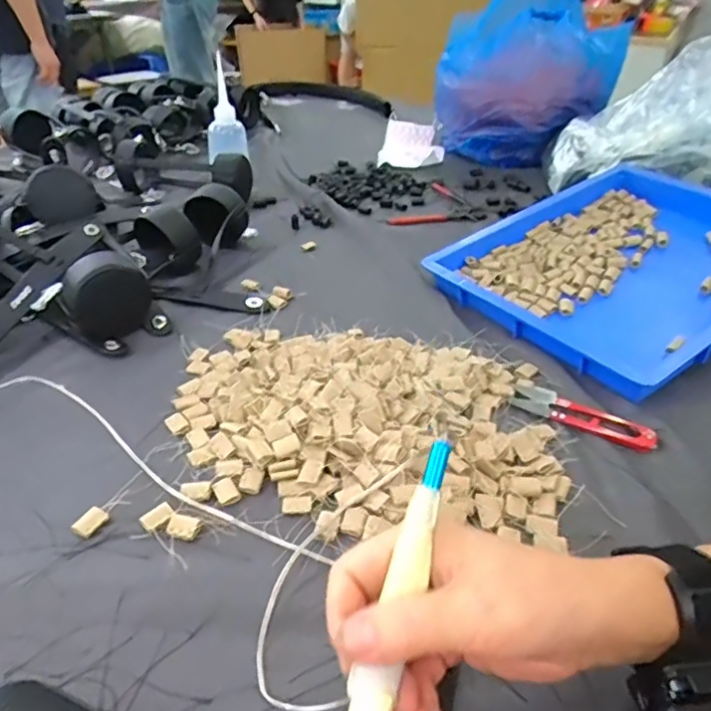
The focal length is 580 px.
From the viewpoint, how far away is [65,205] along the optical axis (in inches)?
25.98

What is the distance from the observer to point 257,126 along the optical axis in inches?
45.90

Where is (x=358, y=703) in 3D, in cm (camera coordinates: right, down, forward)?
(0.1, 13.8, 22.9)

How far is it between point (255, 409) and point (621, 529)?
0.275m

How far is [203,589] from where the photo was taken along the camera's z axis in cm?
34.2

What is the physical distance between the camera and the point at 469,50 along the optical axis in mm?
945

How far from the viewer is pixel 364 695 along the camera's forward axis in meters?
0.230

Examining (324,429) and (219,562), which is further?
(324,429)

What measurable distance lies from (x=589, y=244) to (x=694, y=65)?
26.1 centimetres

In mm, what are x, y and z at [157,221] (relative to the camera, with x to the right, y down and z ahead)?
(-217, -147, 633)

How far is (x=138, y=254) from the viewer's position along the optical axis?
0.646 m

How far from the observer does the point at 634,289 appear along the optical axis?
617 mm

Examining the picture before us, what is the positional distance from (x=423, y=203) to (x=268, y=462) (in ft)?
1.870

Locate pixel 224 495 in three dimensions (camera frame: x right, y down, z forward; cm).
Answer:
(-9.1, 9.7, 40.1)

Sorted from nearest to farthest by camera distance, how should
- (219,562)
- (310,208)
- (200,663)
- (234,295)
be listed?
(200,663) < (219,562) < (234,295) < (310,208)

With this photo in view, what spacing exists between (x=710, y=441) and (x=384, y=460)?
25.8cm

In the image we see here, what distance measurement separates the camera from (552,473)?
40.9 cm

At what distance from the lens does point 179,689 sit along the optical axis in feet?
0.987

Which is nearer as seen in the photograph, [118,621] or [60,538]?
[118,621]

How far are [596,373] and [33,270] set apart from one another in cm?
54.6

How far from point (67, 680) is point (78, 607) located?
37mm

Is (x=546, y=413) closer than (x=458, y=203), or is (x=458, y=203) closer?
(x=546, y=413)

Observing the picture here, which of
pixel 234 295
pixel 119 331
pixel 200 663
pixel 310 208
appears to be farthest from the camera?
pixel 310 208
